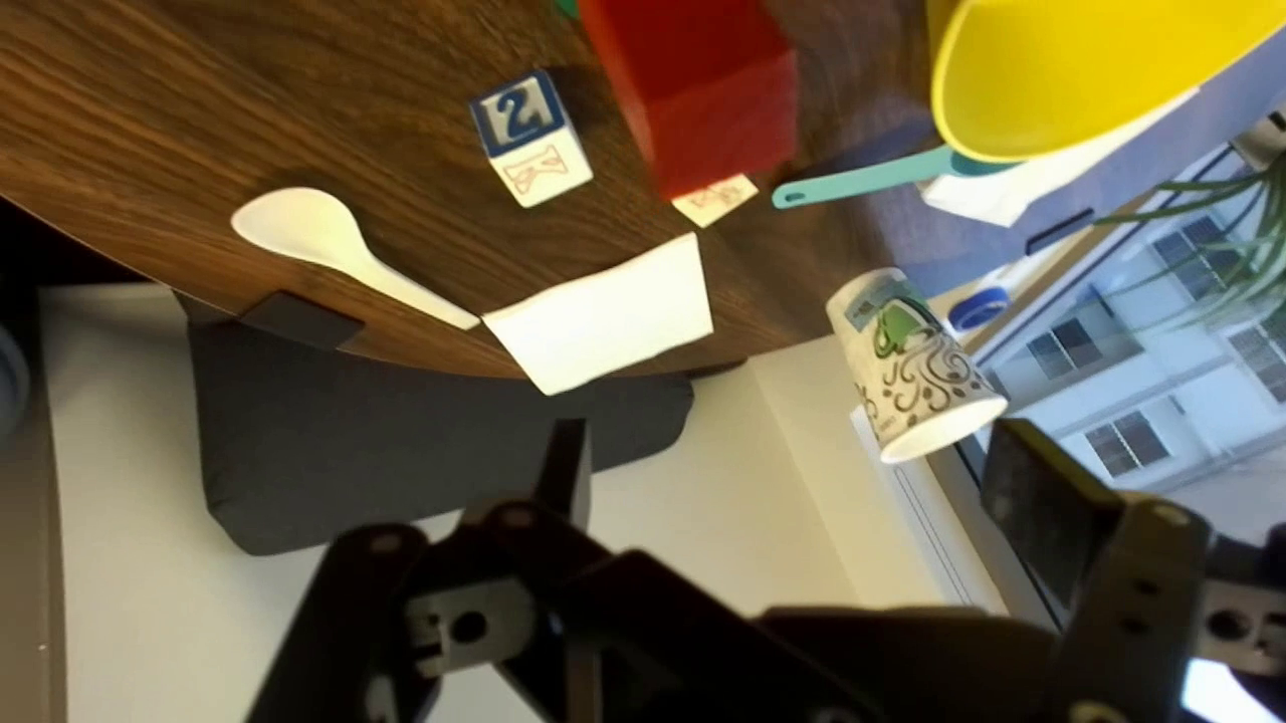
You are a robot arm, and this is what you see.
In reality, the block near (533, 149) is 3.1cm wide.
The photo places the block near (533, 149) at a depth of 25.6cm.
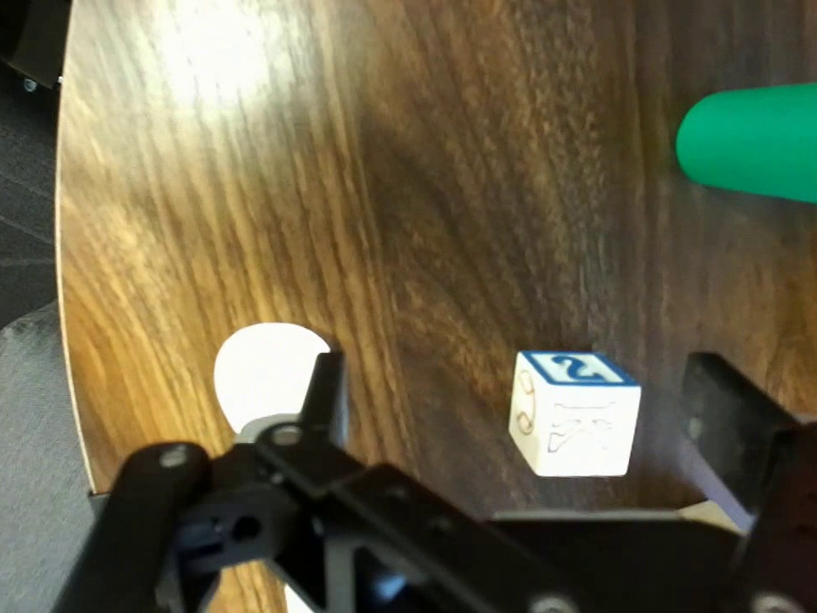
In reality, the cube is 4.0cm wide.
The photo places the cube at a depth of 18.7cm.
